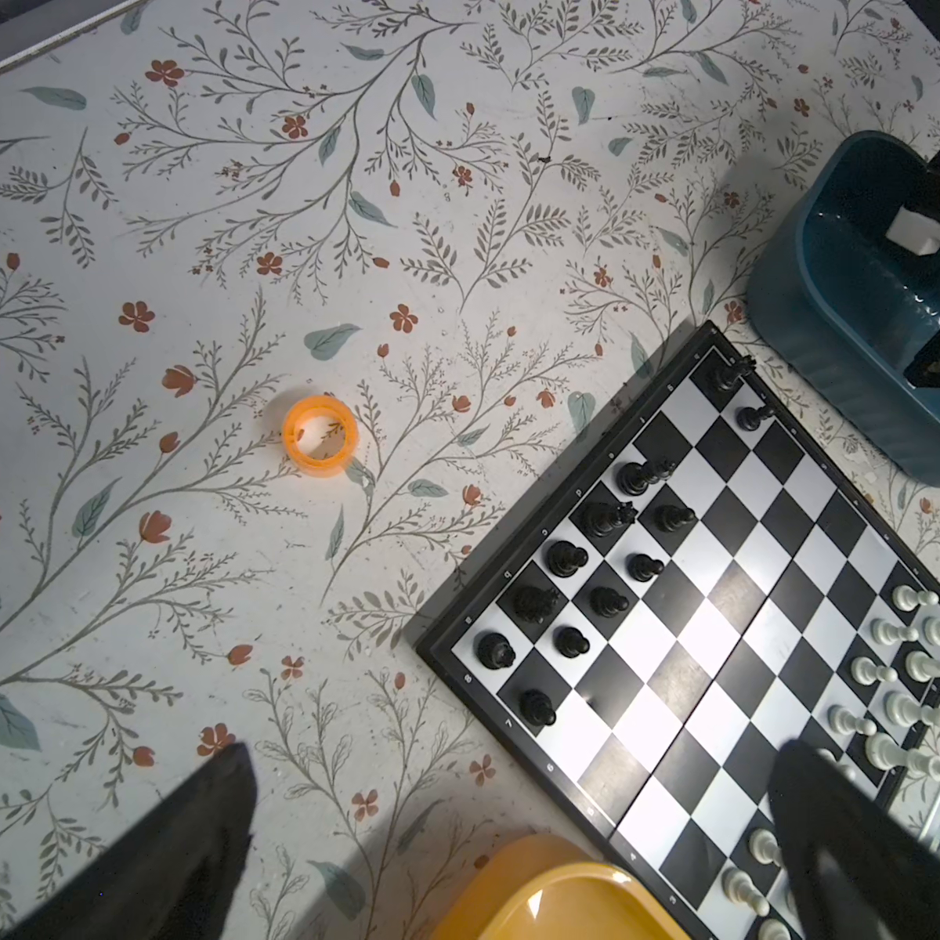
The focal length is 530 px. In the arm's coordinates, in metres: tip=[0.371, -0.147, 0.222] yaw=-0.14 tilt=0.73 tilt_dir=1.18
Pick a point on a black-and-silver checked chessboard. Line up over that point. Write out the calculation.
Black-and-silver checked chessboard: at (712, 674)
Spot straight below the gripper: (425, 664)
Offset right in the picture ≈ 0.171 m
Offset up in the picture ≈ -0.010 m
Picture right, in the arm's axes = (cos(yaw), sin(yaw)) = (cos(-0.14), sin(-0.14)) = (0.990, -0.140)
Picture up, in the arm's axes = (-sin(yaw), cos(yaw)) = (0.140, 0.990)
Move = offset right · picture right + offset up · picture up = 0.171 · (0.990, -0.140) + (-0.010) · (0.140, 0.990) = (0.168, -0.034) m
Target = tip + move = (0.371, -0.147) + (0.168, -0.034) = (0.539, -0.181) m
Length of the move = √(0.168² + (-0.034)²) = 0.171 m
Lined up already (within 0.02 m)? 0.171 ≥ 0.02, so no
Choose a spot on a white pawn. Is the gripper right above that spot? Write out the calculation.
White pawn: at (921, 663)
Spot straight below the gripper: (425, 664)
Offset right in the picture ≈ 0.322 m
Offset up in the picture ≈ -0.009 m
Picture right, in the arm's axes = (cos(yaw), sin(yaw)) = (cos(-0.14), sin(-0.14)) = (0.990, -0.140)
Picture up, in the arm's axes = (-sin(yaw), cos(yaw)) = (0.140, 0.990)
Move = offset right · picture right + offset up · picture up = 0.322 · (0.990, -0.140) + (-0.009) · (0.140, 0.990) = (0.318, -0.054) m
Target = tip + move = (0.371, -0.147) + (0.318, -0.054) = (0.689, -0.201) m
Length of the move = √(0.318² + (-0.054)²) = 0.323 m
Lined up (within 0.02 m)? 0.323 ≥ 0.02, so no
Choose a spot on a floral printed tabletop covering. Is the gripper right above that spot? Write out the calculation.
Floral printed tabletop covering: at (404, 207)
Spot straight below the gripper: (425, 664)
Offset right in the picture ≈ -0.021 m
Offset up in the picture ≈ 0.262 m
Picture right, in the arm's axes = (cos(yaw), sin(yaw)) = (cos(-0.14), sin(-0.14)) = (0.990, -0.140)
Picture up, in the arm's axes = (-sin(yaw), cos(yaw)) = (0.140, 0.990)
Move = offset right · picture right + offset up · picture up = -0.021 · (0.990, -0.140) + 0.262 · (0.140, 0.990) = (0.016, 0.262) m
Target = tip + move = (0.371, -0.147) + (0.016, 0.262) = (0.387, 0.115) m
Length of the move = √(0.016² + 0.262²) = 0.262 m
Lined up (within 0.02 m)? 0.262 ≥ 0.02, so no
